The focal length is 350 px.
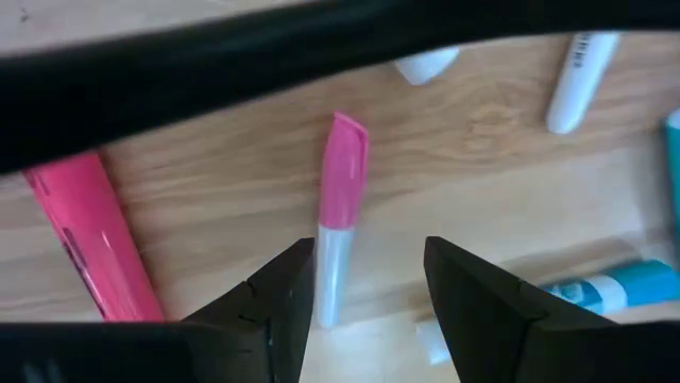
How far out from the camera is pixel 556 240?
0.489 ft

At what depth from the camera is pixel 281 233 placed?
127 millimetres

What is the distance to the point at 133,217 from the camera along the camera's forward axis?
0.115m

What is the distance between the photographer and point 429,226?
0.136m

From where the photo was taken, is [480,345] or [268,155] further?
[268,155]

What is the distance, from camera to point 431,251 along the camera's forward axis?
101 millimetres

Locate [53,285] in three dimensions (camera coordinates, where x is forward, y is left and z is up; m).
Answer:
(0.123, 0.104, -0.033)

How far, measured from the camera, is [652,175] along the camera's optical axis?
0.462 feet

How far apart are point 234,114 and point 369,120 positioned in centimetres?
4.3

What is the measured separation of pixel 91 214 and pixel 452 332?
10.7 cm

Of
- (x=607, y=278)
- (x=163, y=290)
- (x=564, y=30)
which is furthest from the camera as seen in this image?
(x=607, y=278)

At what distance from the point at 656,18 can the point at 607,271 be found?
108mm

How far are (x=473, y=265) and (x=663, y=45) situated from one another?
0.108 metres

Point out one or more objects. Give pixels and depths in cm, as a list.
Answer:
- thick pink marker [90,234]: 10.3 cm
- pink-capped marker [340,182]: 11.5 cm

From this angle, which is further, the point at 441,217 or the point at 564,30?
the point at 441,217

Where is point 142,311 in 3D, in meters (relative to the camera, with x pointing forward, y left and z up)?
(0.120, 0.070, -0.041)

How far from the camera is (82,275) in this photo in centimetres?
10.5

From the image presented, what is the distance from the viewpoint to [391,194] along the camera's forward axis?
126mm
